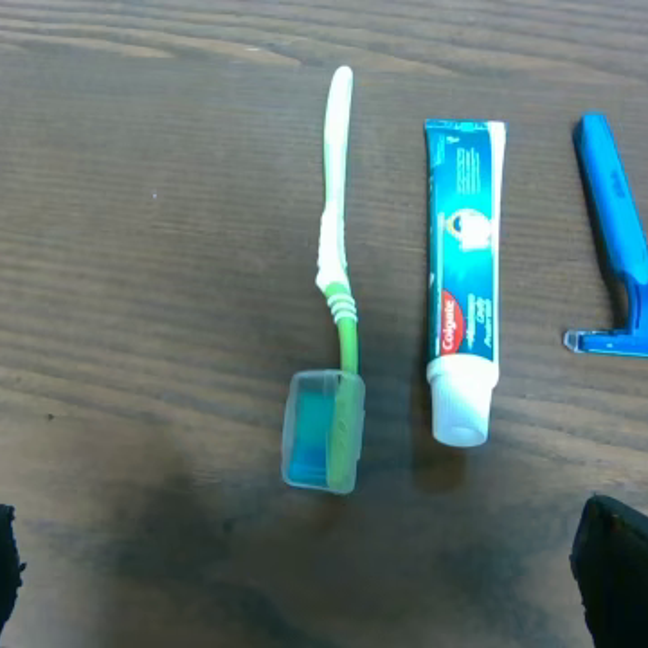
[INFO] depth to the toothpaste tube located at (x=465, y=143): 23 centimeters
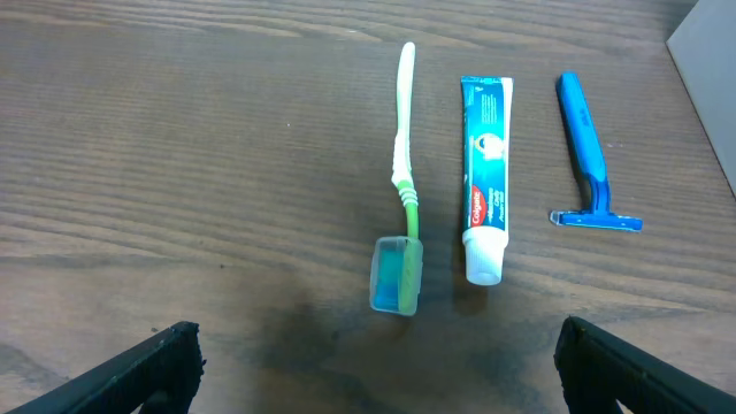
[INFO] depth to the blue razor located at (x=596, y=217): 19 centimeters
